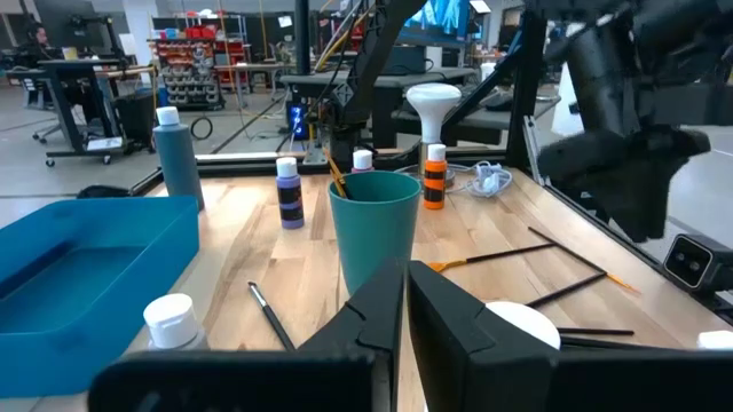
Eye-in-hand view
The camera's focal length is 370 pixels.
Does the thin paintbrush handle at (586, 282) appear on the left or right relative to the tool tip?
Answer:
That's right.
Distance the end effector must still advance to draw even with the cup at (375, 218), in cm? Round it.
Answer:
Close to 22 cm.
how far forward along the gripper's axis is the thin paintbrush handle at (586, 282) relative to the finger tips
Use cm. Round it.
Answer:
26 cm ahead.
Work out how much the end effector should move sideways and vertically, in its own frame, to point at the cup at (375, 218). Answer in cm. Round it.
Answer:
The gripper should go 1 cm to the left and 7 cm down.
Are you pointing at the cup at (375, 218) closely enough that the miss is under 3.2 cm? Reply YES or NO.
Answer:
NO
